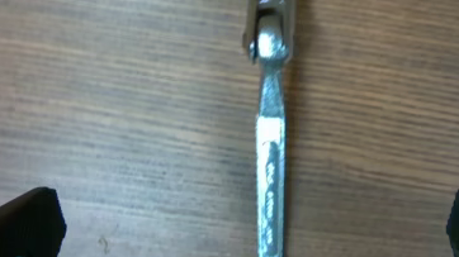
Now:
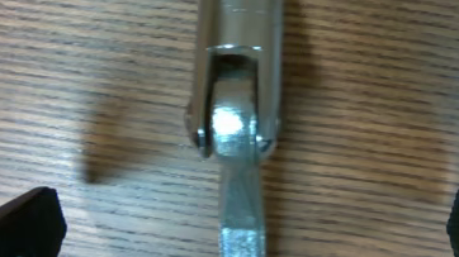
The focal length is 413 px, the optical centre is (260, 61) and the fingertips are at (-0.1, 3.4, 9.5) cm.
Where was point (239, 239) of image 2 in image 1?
[269, 126]
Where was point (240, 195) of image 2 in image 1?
[270, 89]
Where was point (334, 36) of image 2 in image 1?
[326, 6]
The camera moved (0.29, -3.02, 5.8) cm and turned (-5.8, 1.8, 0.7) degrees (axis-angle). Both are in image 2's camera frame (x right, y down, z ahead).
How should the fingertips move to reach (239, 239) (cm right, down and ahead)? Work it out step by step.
In image 1: (269, 126)
Lens distortion: small
Corrected for the turn = (269, 126) rotated by (5.8, -1.8, -0.7) degrees = (257, 84)
Disparity in y = 84 - 239 = -155 px
Pixels from centre = 84 - 61 = 23 px
Depth = (focal length * move down - pixels from centre * move ahead) / disparity = (413 * (-3.02) - 23 * 5.8) / (-155) = (-1247.26 - 133.4) / (-155) = -1380.66 / (-155) = 8.9 cm
Right of the camera = (x - centre x) * depth / focal length = (239 - 260) * 8.9 / 413 = -0.5 cm
Down from the camera = (y - centre y) * depth / focal length = (239 - 61) * 8.9 / 413 = 3.8 cm
Offset = (right, down, depth) - fingertips = (-0.5, 3.8, 8.9) - (-0.1, 3.4, 9.5) = (-0.4, 0.4, -0.6) cm
Between the fingers? yes
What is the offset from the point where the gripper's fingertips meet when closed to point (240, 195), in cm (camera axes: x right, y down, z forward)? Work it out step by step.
In image 1: (270, 89)
Lens distortion: small
Corrected for the turn = (270, 89) rotated by (5.8, -1.8, -0.7) degrees = (257, 47)
Disparity in y = 47 - 195 = -148 px
Pixels from centre = 47 - 61 = -14 px
Depth = (focal length * move down - pixels from centre * move ahead) / disparity = (413 * (-3.02) - (-14) * 5.8) / (-148) = (-1247.26 - (-81.2)) / (-148) = -1166.06 / (-148) = 7.9 cm
Right of the camera = (x - centre x) * depth / focal length = (240 - 260) * 7.9 / 413 = -0.4 cm
Down from the camera = (y - centre y) * depth / focal length = (195 - 61) * 7.9 / 413 = 2.6 cm
Offset = (right, down, depth) - fingertips = (-0.4, 2.6, 7.9) - (-0.1, 3.4, 9.5) = (-0.3, -0.8, -1.6) cm
Between the fingers? maybe
